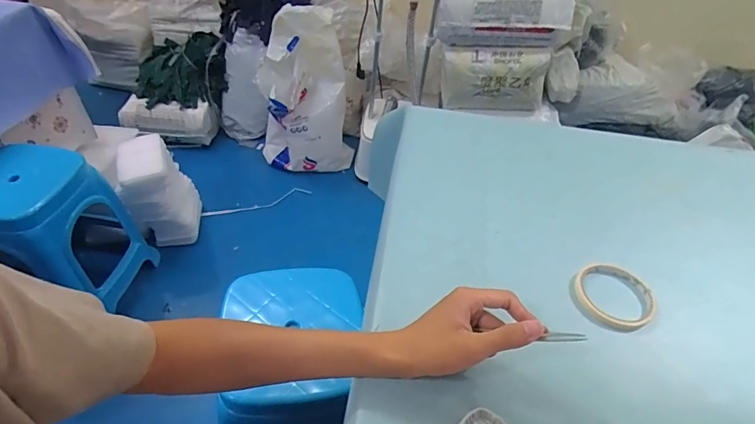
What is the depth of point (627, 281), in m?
0.505
